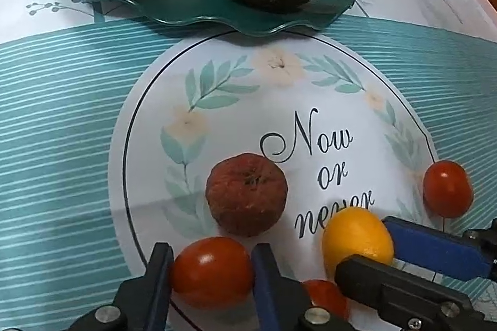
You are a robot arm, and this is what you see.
Suppose the image were accidentally flipped horizontally. Would the red tomato @ (211, 281) then show up to the left or right of the smaller tomato @ (323, 298)?
Right
Should I advise someone starting from the red tomato @ (211, 281) to search to the right in the image for the smaller tomato @ (323, 298)?
Yes
